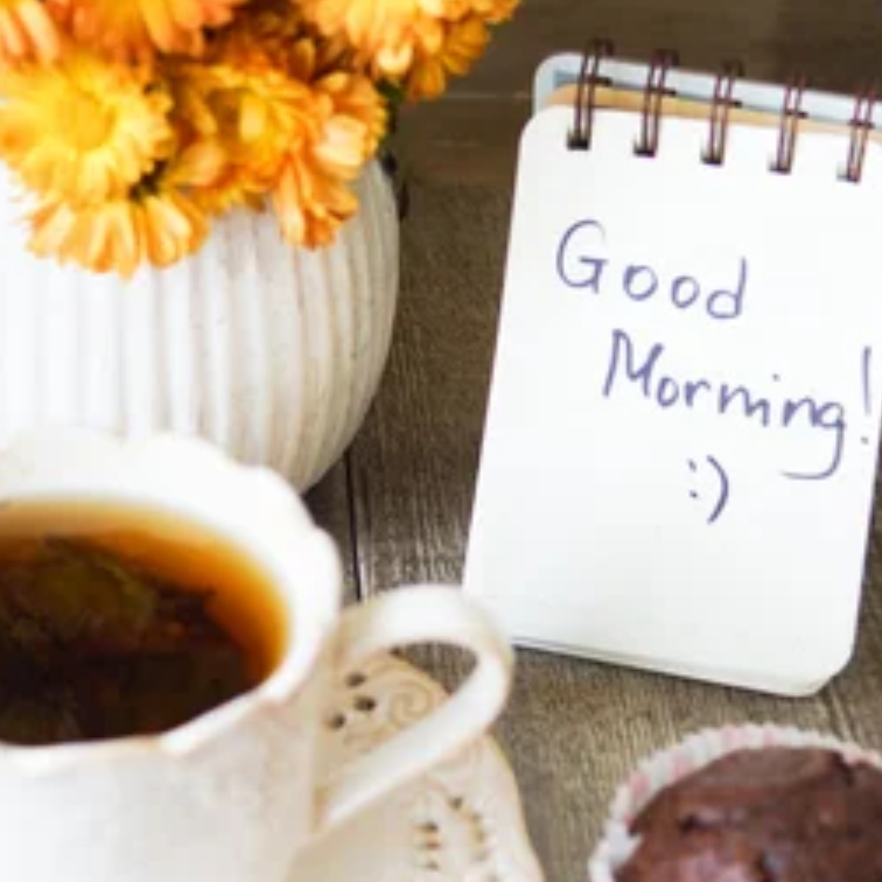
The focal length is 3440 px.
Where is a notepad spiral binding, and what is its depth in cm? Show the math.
Location: (719, 110)
Edges: (575, 89), (869, 134)
Apparent span = sqrt((869 - 575)^2 + (134 - 89)^2) = 297 px
Actual span ≈ 5.8 cm
Depth = focal length * actual span / apparent span = 3440 * 5.8 / 297 = 67.2 cm
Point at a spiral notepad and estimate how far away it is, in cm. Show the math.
Location: (691, 369)
Edges: (663, 670), (726, 75)
Apparent span = sqrt((726 - 663)^2 + (670 - 75)^2) = 598 px
Actual span ≈ 11.8 cm
Depth = focal length * actual span / apparent span = 3440 * 11.8 / 598 = 67.9 cm
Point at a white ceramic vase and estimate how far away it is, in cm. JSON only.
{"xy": [78, 327], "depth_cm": 67.1}
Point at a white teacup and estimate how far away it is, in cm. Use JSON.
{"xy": [138, 803], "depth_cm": 55.7}
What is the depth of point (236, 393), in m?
0.683
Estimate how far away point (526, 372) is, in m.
0.688
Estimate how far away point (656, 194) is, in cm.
67.2
